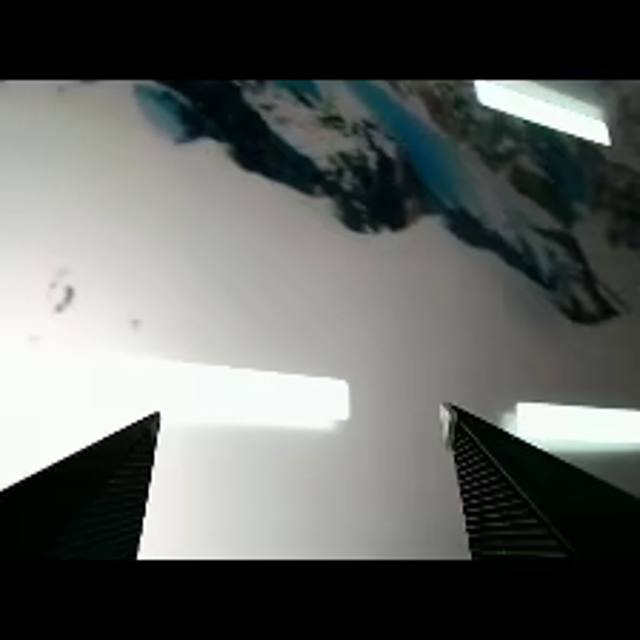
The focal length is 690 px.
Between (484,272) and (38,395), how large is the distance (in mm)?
434

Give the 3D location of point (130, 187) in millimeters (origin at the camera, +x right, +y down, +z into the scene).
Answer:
(-126, -108, 514)

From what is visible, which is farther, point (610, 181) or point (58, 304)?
point (610, 181)

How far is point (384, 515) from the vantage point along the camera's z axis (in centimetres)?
55.2

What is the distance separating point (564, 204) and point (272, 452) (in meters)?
0.469

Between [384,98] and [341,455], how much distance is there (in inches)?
13.91

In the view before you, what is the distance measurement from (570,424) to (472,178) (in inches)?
10.51

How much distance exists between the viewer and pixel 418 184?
664 mm

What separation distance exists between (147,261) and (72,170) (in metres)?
0.084

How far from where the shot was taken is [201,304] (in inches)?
20.39

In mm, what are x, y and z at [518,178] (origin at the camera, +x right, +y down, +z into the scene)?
(238, -165, 742)

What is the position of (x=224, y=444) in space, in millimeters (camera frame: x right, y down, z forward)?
(-54, 82, 498)

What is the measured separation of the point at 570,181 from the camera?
0.786 metres

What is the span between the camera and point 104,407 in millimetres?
462

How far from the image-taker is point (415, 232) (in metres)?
0.646

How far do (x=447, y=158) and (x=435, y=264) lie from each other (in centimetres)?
12.2

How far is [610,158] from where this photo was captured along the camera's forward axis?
839 mm

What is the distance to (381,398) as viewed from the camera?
0.580 meters

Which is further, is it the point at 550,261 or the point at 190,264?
the point at 550,261

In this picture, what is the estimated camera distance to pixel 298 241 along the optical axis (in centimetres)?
57.7
